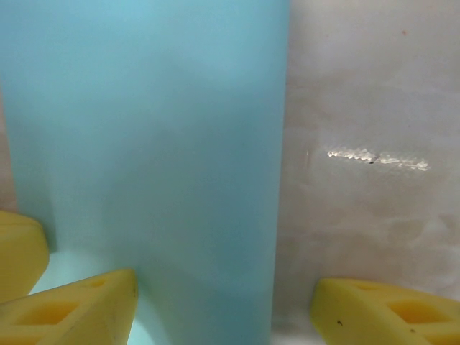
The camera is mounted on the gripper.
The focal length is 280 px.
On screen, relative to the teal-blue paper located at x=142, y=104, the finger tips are lower.
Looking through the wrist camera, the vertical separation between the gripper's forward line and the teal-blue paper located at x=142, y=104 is 0.057 m up.
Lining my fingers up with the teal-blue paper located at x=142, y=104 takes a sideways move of 0.024 m left.
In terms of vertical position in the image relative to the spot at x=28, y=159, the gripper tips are further down.
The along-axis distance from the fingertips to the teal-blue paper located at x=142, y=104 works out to 0.007 m.
